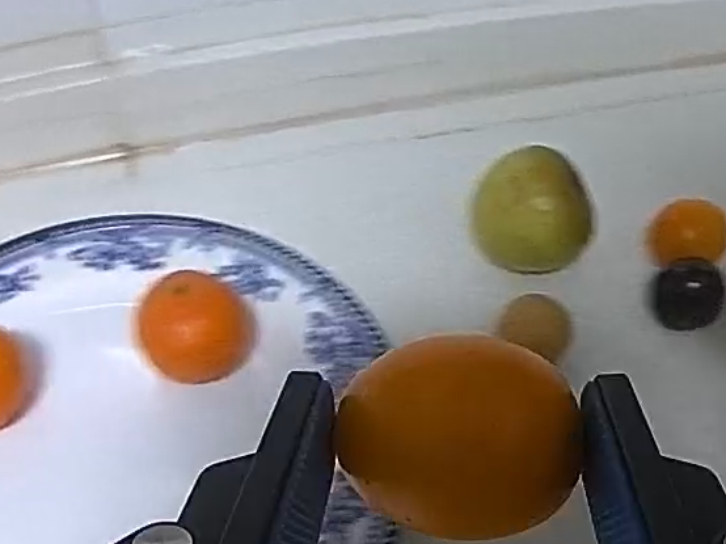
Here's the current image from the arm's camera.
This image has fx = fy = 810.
> Could you tell me the width of the large yellow-green fruit seen at (534, 219)? Round it.
0.05 metres.
> Could you figure out which of the blue-patterned white plate seen at (112, 445) and the large yellow-green fruit seen at (534, 219) is farther away?
The large yellow-green fruit.
